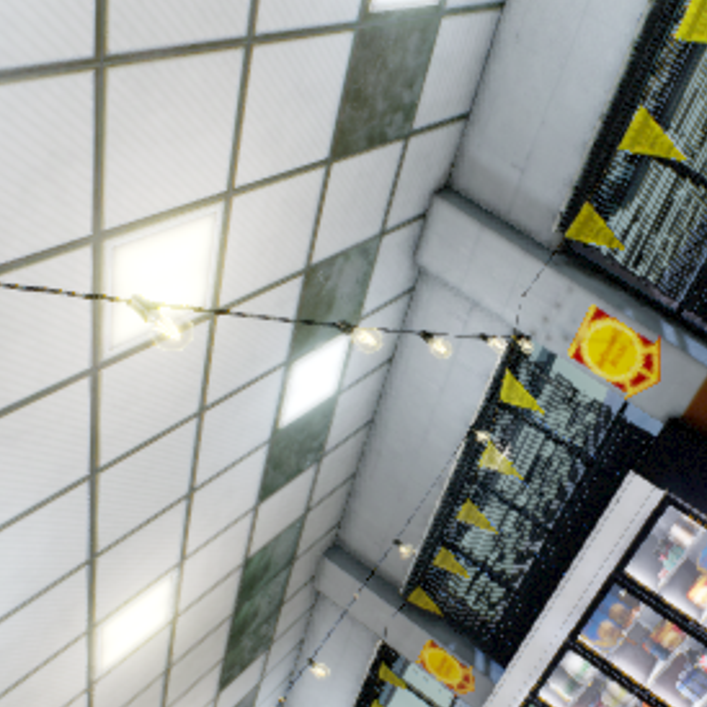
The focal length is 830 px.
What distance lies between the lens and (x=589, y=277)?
6692 millimetres

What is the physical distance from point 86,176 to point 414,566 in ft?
22.0

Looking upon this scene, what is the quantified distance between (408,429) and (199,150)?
4.74 m

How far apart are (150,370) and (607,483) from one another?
4.12m

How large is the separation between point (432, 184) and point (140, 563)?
12.5 feet

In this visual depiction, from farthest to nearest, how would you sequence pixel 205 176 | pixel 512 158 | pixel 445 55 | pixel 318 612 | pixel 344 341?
1. pixel 318 612
2. pixel 344 341
3. pixel 512 158
4. pixel 445 55
5. pixel 205 176

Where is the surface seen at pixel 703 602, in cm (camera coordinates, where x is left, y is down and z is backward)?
(-285, 204, -618)

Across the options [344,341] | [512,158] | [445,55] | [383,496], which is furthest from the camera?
[383,496]

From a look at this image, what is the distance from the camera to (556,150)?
21.4 feet

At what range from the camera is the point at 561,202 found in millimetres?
6657

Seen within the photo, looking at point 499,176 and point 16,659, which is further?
point 499,176

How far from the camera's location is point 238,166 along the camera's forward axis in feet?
16.5

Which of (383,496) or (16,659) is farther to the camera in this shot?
(383,496)

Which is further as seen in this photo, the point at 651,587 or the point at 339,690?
the point at 339,690

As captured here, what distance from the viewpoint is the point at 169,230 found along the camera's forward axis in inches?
192

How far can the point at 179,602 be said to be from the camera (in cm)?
776

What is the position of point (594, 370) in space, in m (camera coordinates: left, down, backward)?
(-2.07, 0.15, -6.77)

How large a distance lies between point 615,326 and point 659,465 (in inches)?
48.2

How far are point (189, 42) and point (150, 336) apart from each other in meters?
1.76

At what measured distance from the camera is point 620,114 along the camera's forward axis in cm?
614

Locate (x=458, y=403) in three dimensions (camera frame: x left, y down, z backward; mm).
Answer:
(-1101, 523, -8257)

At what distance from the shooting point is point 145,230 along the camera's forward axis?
4.74 m

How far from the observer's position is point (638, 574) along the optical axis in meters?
6.38
